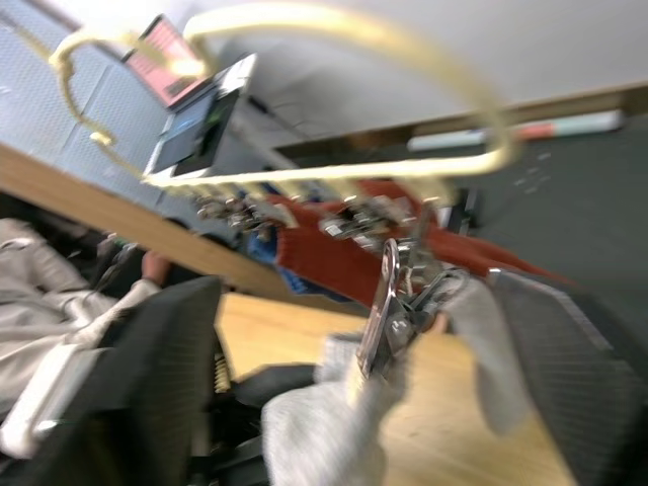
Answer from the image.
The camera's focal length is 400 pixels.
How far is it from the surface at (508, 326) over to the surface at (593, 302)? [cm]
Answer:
It's about 2.4 cm.
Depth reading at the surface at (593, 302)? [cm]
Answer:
I'd estimate 7.7 cm.
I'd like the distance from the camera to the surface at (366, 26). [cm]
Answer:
Roughly 14.3 cm from the viewpoint.
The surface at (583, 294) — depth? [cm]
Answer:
The camera is 8.2 cm from the surface at (583, 294).
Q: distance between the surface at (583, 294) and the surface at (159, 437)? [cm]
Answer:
It's about 8.8 cm.
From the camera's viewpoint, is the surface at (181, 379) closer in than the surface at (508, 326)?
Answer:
yes
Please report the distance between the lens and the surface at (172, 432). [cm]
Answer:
7.3 cm.
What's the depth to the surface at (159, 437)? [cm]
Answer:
Around 6.9 cm.
